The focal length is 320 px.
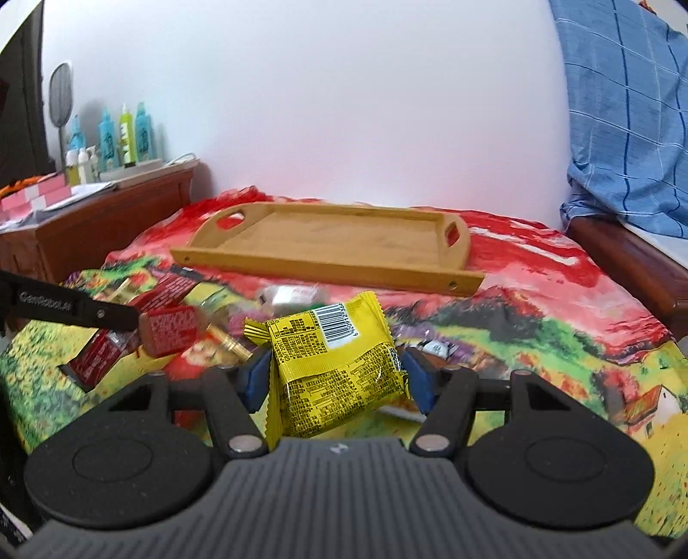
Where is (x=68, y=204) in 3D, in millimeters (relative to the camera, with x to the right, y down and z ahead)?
(-526, -134, 445)

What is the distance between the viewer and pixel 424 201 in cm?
72.7

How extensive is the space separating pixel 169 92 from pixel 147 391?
0.989 metres

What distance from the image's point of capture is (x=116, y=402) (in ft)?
0.212

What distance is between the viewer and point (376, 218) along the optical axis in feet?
1.790

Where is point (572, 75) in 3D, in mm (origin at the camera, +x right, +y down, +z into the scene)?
(499, -424, 448)

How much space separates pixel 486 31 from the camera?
1.672 feet

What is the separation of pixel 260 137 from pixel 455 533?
846 millimetres

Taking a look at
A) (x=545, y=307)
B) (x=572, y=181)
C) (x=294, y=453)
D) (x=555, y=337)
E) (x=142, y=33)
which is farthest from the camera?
(x=142, y=33)

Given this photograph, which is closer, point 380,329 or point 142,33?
point 380,329

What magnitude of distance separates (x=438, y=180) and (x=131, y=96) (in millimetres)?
987

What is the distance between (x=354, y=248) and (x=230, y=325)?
8.29 inches

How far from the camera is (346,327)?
150 mm

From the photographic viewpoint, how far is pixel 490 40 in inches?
20.36

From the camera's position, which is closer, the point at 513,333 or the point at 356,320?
the point at 356,320

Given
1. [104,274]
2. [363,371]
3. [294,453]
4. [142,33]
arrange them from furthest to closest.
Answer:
[142,33]
[104,274]
[363,371]
[294,453]

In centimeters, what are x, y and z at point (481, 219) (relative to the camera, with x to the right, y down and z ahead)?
(29.6, -11.5, 61.9)

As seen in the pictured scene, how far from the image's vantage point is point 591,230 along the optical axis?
0.487 m

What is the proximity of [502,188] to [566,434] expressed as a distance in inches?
28.80

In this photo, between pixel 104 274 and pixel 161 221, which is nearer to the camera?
pixel 104 274

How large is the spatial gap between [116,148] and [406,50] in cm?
76.5

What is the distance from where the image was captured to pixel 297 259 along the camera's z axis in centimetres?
34.1

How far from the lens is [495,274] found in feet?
1.185
